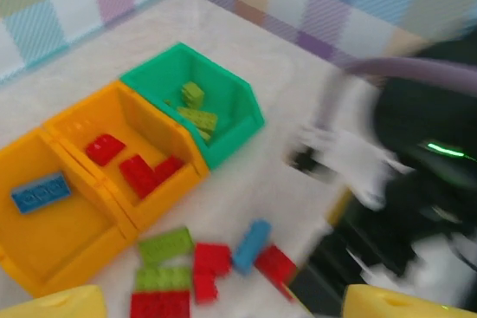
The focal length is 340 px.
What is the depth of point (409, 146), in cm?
15.9
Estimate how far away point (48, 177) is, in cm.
42.6
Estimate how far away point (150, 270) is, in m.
0.392
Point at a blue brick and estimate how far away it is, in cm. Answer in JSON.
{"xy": [41, 192], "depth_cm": 42.5}
